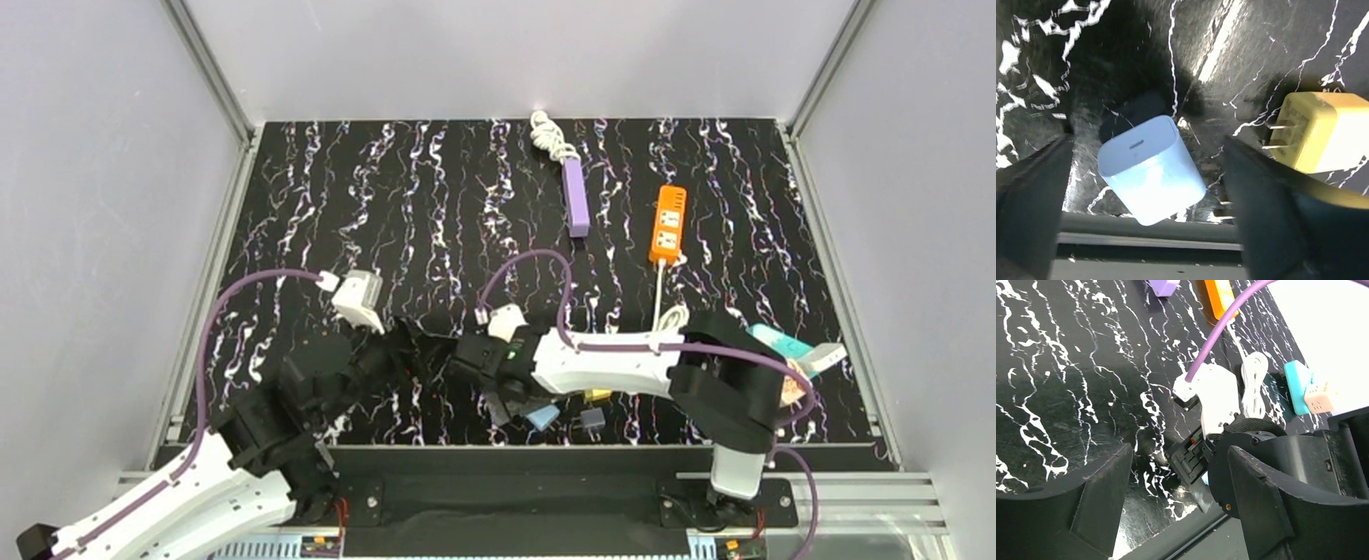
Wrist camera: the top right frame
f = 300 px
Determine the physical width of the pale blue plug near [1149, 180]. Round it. 4 cm
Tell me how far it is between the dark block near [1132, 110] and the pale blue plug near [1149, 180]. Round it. 4 cm
